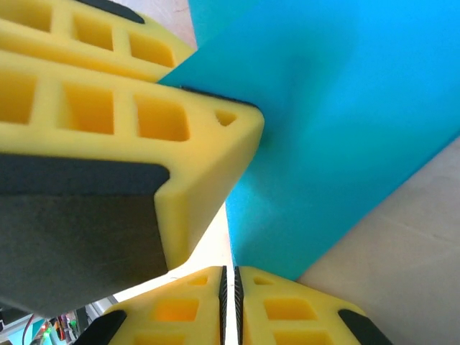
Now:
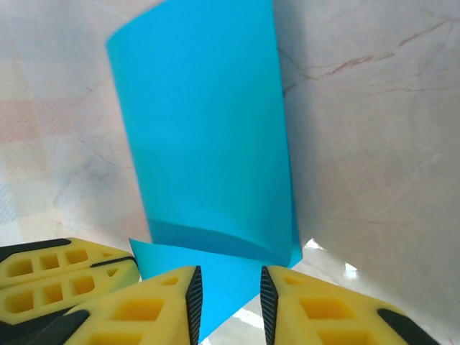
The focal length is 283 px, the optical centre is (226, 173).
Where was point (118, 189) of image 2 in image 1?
out of view
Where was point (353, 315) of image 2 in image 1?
on the gripper
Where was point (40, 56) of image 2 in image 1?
out of view
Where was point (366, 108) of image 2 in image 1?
out of view
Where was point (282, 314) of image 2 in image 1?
on the gripper
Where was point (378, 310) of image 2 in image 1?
on the gripper
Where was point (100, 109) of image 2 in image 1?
out of view
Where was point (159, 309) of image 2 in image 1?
on the gripper
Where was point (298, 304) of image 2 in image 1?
on the gripper
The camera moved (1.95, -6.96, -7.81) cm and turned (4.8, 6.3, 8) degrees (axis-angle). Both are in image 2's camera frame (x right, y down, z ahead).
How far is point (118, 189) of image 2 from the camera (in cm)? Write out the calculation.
In image 1: out of view, so can't triangulate
Depth by eye ≈ 17.8 cm
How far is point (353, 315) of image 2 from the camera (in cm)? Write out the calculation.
In image 1: it moves with the camera, so can't triangulate
Depth by eye ≈ 6.0 cm
